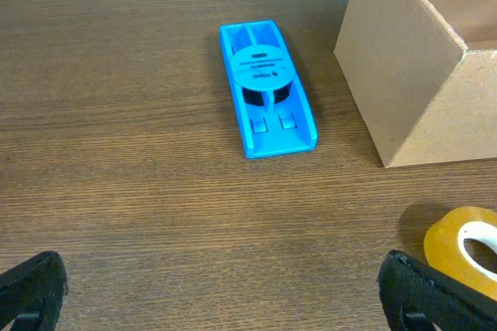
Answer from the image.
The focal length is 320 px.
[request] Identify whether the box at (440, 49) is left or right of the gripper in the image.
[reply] right
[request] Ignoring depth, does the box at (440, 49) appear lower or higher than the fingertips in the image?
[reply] higher
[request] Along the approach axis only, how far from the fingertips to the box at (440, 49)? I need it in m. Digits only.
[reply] 0.102
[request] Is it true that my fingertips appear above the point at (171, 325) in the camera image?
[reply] yes
